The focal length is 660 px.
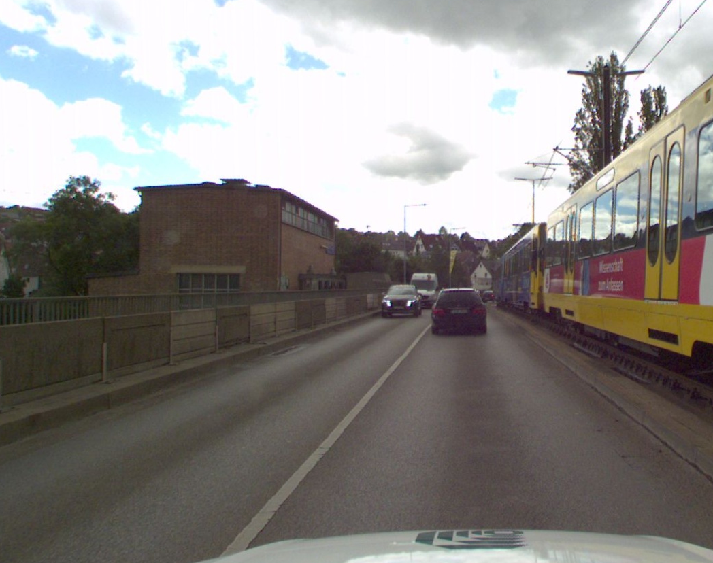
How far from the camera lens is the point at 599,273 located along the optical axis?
11.4 metres

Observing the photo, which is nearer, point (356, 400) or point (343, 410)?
point (343, 410)

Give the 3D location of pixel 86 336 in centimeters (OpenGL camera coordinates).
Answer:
(-351, -73, -957)

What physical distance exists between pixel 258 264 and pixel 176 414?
1746 inches

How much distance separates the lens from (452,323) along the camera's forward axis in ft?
64.7

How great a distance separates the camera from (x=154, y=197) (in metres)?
54.3

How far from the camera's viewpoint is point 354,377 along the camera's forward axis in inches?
452

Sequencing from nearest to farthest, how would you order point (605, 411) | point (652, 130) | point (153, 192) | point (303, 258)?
point (605, 411), point (652, 130), point (153, 192), point (303, 258)

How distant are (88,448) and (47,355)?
2153 mm

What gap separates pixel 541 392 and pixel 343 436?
3556 mm

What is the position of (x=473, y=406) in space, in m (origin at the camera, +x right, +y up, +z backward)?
(1.55, -1.58, -8.32)

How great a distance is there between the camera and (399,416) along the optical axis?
26.2 ft

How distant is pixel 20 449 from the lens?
7.12 meters

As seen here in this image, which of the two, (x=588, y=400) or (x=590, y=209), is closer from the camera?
(x=588, y=400)

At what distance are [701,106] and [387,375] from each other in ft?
22.2

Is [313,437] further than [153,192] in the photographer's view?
No

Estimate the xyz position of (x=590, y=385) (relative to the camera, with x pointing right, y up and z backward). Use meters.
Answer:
(3.52, -1.53, -9.40)

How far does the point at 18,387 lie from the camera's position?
8213mm

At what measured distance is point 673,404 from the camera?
273 inches

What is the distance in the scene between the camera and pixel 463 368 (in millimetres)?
12228

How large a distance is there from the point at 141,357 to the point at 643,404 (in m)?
7.64

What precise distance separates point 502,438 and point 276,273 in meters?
46.6

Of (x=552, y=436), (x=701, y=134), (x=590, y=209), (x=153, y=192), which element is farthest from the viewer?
(x=153, y=192)
